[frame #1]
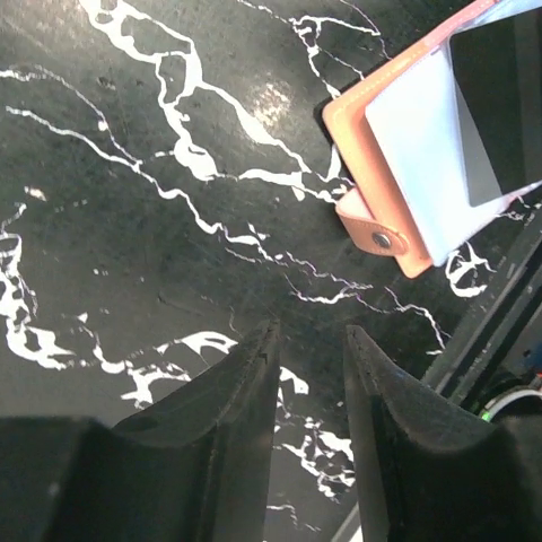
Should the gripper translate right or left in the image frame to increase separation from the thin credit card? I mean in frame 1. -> left
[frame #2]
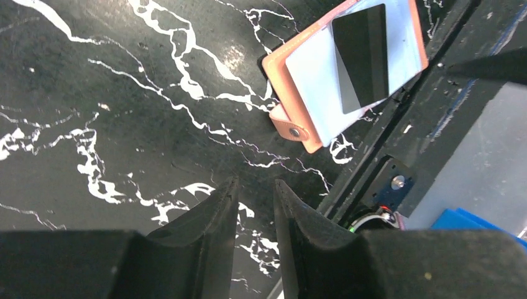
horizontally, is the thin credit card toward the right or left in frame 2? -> right
